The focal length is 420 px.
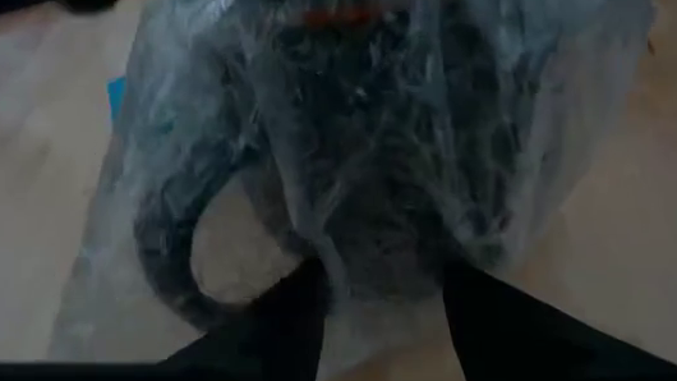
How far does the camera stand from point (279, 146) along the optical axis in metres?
0.093

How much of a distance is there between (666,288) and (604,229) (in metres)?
0.030

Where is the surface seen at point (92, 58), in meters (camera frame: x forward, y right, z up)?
(0.365, -0.215, 0.115)

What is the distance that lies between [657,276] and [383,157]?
0.135 metres

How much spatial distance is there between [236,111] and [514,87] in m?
0.064

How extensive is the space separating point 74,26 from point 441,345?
458 millimetres

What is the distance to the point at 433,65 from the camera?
89mm

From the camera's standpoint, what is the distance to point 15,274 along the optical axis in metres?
0.226

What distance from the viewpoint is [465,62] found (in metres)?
0.090

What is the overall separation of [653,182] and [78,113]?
0.366 metres

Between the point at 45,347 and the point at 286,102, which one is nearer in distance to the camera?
the point at 286,102

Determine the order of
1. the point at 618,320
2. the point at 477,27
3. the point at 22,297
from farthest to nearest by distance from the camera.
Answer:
the point at 22,297 > the point at 618,320 > the point at 477,27

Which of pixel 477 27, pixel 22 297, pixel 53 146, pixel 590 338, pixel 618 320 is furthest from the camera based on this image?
pixel 53 146

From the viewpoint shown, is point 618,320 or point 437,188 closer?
point 437,188

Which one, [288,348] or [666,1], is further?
[666,1]

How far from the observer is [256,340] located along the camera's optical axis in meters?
0.062

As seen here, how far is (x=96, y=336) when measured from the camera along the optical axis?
19.0cm

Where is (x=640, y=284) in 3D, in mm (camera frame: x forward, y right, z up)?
(155, 116, -36)

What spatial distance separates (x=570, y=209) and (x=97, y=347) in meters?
0.221

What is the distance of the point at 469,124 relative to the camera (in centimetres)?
9.5

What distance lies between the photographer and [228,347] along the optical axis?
61 mm

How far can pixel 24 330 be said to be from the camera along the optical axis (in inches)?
7.91

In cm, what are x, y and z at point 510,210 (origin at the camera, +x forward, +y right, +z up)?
(10.7, 4.5, -0.5)
